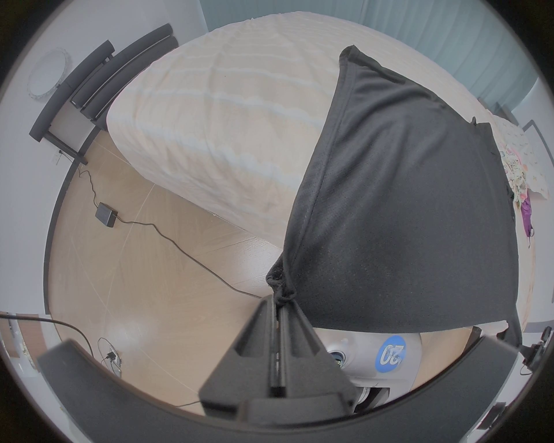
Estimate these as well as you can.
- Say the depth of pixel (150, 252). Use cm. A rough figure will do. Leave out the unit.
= 55
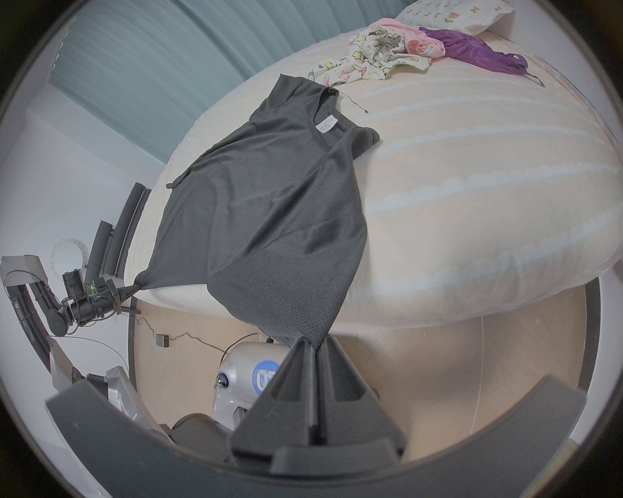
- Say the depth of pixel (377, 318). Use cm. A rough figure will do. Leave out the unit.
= 15
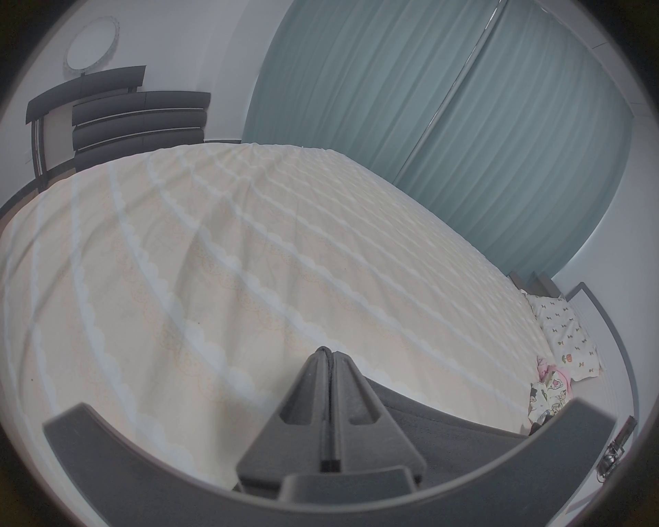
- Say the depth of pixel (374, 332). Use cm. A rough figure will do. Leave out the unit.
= 20
